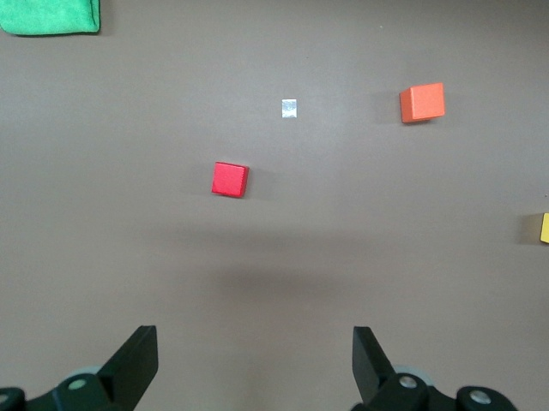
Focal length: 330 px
### Please report the distance between the lens and the spot at pixel <174, 349>. In inches, please. Answer in JSON.
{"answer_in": 24.3}

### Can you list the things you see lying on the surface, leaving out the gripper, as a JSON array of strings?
["green cloth", "red block", "orange block", "yellow block", "small silver square"]

### is the spot at pixel <236, 388> closer than 35 in to the camera
Answer in JSON.
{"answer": true}

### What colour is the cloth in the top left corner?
Bright green

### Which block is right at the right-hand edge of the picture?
The yellow block

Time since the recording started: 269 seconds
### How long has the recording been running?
The recording has been running for 269 seconds.

### Check whether the distance from the camera to the red cube near <230, 179> is below 27 in. Answer in JSON.
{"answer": true}

